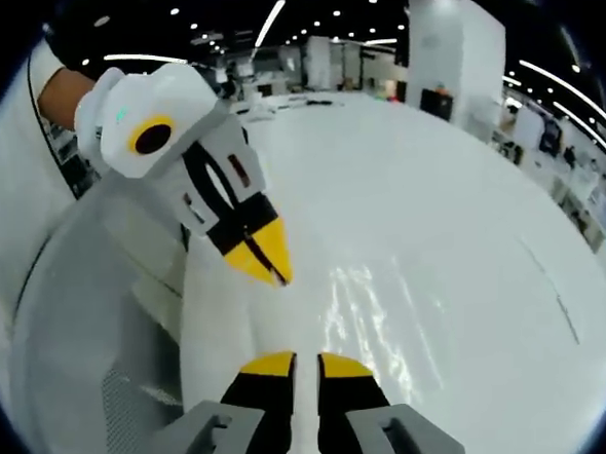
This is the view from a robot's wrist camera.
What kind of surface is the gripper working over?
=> A smooth white tabletop
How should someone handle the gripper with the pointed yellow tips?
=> Keep fingers clear of the tips
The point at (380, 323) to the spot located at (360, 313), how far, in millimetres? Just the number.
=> 24
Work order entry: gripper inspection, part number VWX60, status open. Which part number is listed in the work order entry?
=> VWX60
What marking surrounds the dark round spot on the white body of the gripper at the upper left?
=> A yellow ring surrounds the dark round spot.
